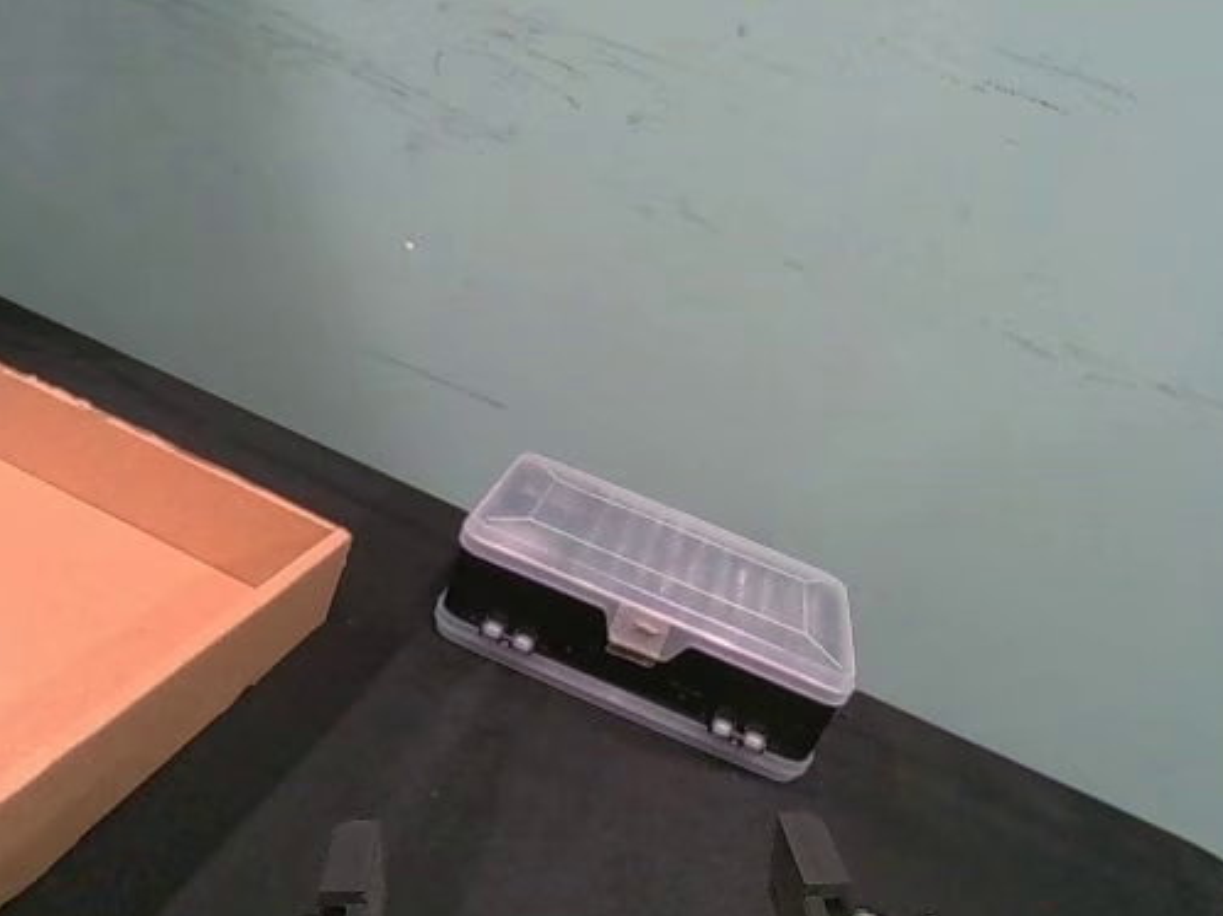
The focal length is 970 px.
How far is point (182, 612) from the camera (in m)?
0.338
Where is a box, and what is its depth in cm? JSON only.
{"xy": [659, 607], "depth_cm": 35.1}
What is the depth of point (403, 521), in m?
0.444
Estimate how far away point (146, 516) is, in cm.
37.0
